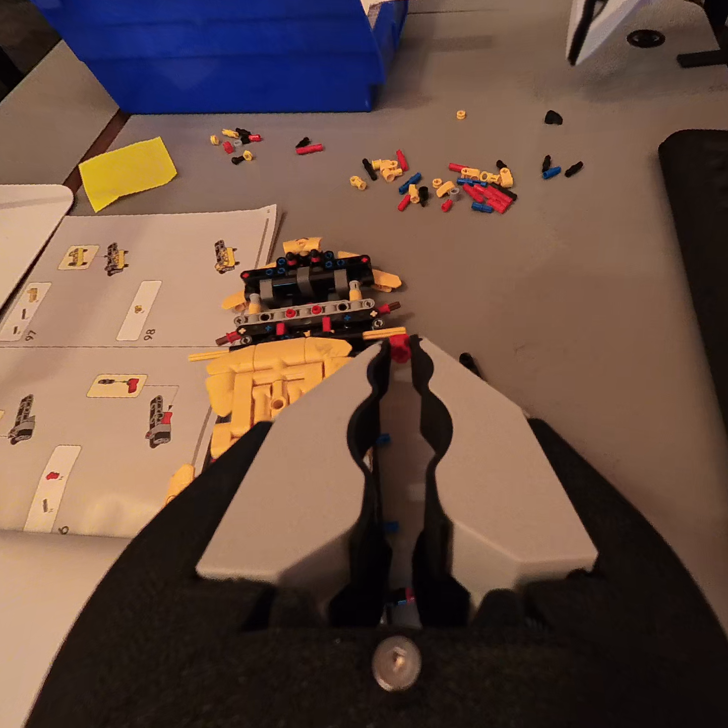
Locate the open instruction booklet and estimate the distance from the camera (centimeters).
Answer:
[132, 315], 31.5 centimeters

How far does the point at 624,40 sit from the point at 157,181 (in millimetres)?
474

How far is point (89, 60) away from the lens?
41.7 cm

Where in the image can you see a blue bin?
(216, 38)

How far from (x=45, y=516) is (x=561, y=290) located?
1.107ft

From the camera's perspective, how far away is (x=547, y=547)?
2.48 inches

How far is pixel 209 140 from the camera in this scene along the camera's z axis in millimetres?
417

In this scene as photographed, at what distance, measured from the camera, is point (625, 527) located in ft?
0.213

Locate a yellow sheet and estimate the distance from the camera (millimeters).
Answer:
(127, 171), 408 millimeters

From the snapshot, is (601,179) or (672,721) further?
(601,179)

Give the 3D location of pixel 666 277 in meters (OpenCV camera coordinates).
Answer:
(0.203, -0.057, 0.252)

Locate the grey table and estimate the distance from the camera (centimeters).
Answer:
[577, 315], 25.1 centimeters

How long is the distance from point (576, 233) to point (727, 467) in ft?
0.590

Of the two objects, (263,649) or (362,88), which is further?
(362,88)

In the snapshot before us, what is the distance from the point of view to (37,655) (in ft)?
0.629

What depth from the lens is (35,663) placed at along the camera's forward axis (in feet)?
0.625

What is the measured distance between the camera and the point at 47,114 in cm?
49.0

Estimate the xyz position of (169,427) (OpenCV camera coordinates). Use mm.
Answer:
(-114, 40, 258)

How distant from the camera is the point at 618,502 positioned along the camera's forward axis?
0.070 m

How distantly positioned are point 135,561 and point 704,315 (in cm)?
29.6
